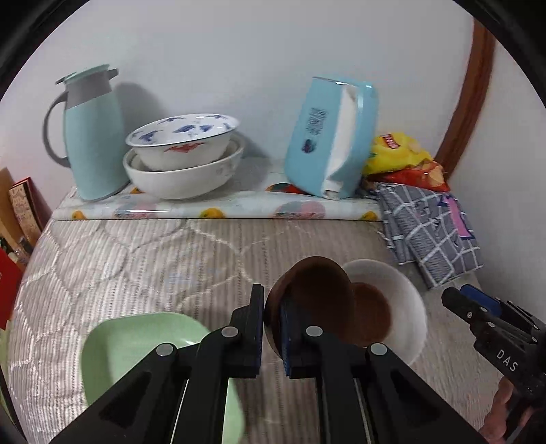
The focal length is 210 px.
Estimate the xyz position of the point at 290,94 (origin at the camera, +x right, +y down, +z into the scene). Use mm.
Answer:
(40, -280, 339)

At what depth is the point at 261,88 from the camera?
0.325 meters

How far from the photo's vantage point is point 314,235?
0.299 meters

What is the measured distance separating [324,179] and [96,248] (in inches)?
14.36

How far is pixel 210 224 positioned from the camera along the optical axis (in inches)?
11.27

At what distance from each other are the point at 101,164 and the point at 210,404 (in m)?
0.378

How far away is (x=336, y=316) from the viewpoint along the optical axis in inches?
5.04

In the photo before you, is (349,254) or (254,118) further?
(254,118)

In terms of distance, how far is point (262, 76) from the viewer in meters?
0.306

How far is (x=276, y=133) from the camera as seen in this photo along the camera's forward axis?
39.9 cm

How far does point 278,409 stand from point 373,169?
413 mm

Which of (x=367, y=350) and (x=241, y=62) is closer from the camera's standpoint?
(x=367, y=350)

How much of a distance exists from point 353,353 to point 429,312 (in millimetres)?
270

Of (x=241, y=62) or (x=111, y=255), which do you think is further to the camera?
(x=241, y=62)

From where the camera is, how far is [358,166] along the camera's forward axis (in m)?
0.243

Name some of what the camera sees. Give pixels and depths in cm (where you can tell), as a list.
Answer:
- brown saucer [317, 294]: 13.0 cm
- bench [143, 266]: 22.8 cm
- green plate [137, 345]: 15.3 cm
- flask [92, 137]
- blue kettle [331, 137]: 26.9 cm

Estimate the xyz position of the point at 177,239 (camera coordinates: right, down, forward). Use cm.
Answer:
(-12.4, 0.2, 26.3)

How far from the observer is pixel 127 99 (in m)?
0.276
